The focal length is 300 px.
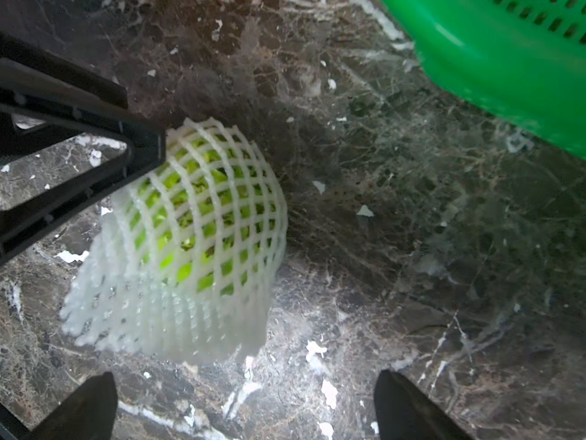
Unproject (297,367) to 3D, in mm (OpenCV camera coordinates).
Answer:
(1, 81, 182)

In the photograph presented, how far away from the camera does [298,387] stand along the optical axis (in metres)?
0.18

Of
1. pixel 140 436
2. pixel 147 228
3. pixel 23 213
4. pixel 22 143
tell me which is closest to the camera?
pixel 23 213

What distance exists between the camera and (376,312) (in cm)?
17.7

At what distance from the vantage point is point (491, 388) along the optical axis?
6.78 inches

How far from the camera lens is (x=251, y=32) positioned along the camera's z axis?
0.18m

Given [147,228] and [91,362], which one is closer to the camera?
[147,228]

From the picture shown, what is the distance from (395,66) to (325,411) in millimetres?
184

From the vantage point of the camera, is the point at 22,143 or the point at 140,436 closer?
the point at 22,143

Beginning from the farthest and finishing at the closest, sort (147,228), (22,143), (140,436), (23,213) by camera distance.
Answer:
(140,436) → (22,143) → (147,228) → (23,213)

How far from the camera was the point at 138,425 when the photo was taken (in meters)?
0.19

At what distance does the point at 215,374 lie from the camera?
18.7 centimetres

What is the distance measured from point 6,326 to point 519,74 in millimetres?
328

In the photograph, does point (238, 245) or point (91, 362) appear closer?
point (238, 245)

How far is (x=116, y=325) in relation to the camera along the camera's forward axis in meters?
0.11

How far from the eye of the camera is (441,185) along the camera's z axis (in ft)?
0.57

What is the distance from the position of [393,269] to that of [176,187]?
0.401 feet

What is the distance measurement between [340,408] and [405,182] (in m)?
0.12

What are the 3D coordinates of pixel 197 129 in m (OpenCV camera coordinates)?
(-0.046, -0.040, 0.138)

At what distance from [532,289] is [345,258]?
87 millimetres

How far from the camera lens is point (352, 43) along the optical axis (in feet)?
0.58

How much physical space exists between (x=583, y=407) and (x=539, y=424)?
0.02 metres

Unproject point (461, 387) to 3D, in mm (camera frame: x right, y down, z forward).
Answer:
(84, 80, 173)
